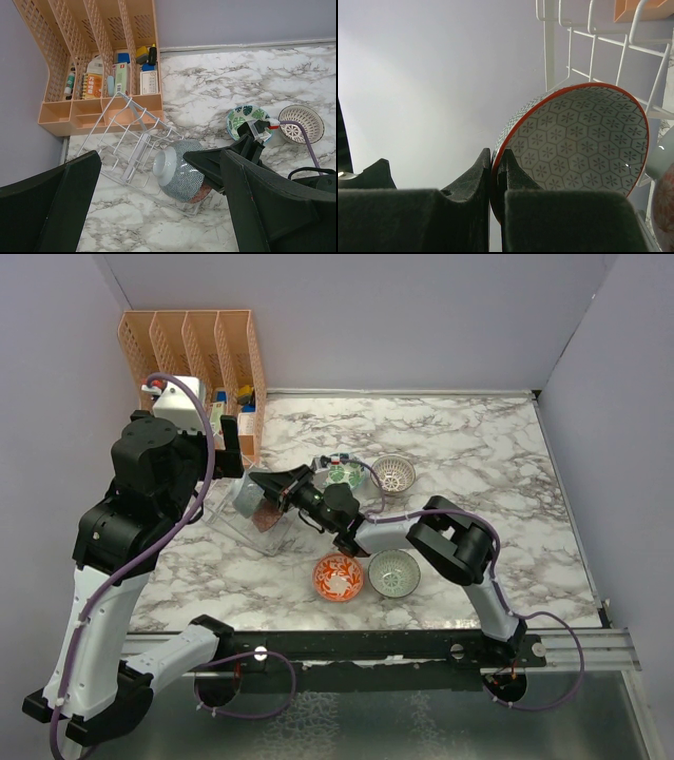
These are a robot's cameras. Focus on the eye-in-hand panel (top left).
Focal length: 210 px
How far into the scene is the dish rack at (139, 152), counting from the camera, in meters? Looks like 0.574 m.
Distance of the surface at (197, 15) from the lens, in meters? Maybe 0.630 m.
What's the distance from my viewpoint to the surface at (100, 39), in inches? The depth is 22.7 in.
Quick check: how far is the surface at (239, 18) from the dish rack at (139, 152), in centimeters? Roughly 51.9 cm.
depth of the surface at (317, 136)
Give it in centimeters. The camera is 52.5 cm from the surface at (317, 136).
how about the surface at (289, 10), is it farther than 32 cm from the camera yes
